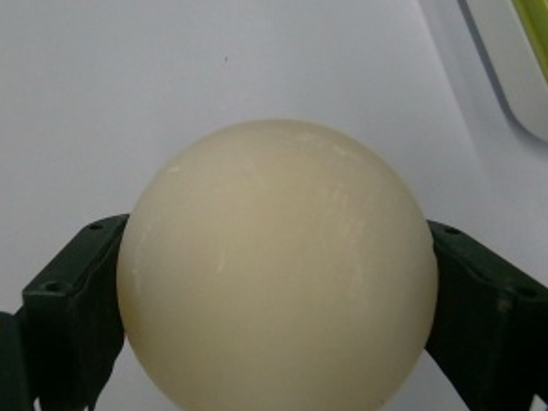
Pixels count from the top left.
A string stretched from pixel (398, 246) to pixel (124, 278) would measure 5 cm.
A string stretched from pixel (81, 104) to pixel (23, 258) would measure 7 cm.
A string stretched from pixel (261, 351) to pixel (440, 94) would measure 14 cm.
